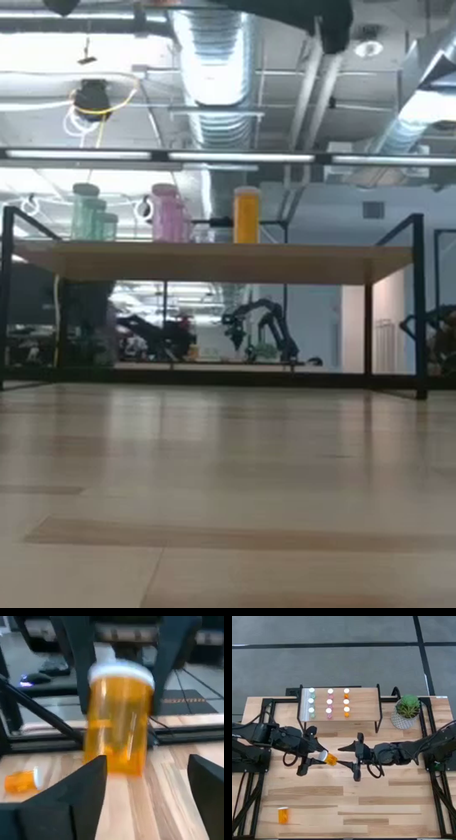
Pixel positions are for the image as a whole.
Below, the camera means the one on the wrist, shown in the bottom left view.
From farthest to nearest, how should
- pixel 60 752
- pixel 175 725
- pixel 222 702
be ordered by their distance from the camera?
pixel 222 702 → pixel 175 725 → pixel 60 752

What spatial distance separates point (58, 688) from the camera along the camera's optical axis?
0.858 m

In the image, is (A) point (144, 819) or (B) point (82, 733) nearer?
(A) point (144, 819)

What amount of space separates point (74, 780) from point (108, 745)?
5.0 centimetres

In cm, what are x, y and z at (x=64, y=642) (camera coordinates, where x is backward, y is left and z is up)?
(-16.6, 3.8, 6.9)

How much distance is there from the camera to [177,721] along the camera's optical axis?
687 mm

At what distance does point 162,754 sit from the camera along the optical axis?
54.1 cm

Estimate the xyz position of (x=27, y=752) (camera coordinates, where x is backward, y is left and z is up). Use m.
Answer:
(-0.567, 0.229, -0.065)

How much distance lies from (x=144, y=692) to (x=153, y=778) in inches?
14.77

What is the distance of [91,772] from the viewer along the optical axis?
0.082m

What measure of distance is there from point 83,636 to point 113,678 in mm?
48

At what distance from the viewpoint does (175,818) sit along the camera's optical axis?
372 millimetres

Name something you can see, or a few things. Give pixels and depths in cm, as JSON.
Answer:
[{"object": "bottle", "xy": [117, 725], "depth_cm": 12.3}]

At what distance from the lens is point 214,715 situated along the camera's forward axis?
71.2cm

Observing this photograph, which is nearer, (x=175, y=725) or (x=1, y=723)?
(x=1, y=723)

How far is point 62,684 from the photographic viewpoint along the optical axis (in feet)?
2.875

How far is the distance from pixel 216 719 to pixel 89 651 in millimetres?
660

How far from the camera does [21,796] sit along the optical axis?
439mm
